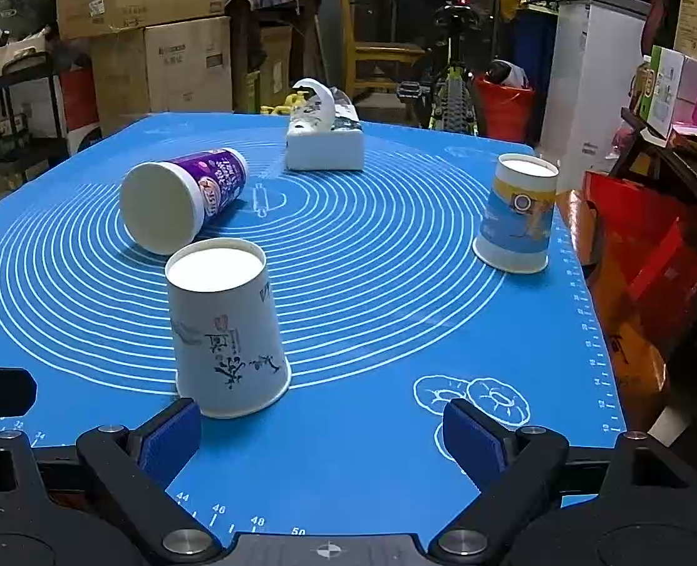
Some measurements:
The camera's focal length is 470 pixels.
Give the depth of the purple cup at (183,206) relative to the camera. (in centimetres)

35.4 centimeters

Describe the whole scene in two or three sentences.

An open black gripper with blue pads faces a table covered by a blue mat printed with white circles and ruler marks. Paper cups and a white tissue box sit on the mat, with one cup lying on its side. Behind the table is a cluttered room with cardboard boxes, a wooden chair, a bicycle and a red bucket.

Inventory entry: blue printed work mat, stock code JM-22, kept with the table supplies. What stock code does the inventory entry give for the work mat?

The stock code for the work mat is JM-22.

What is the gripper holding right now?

Nothing, it is open and empty.

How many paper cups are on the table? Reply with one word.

Three

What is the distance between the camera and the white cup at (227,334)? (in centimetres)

21.9 centimeters

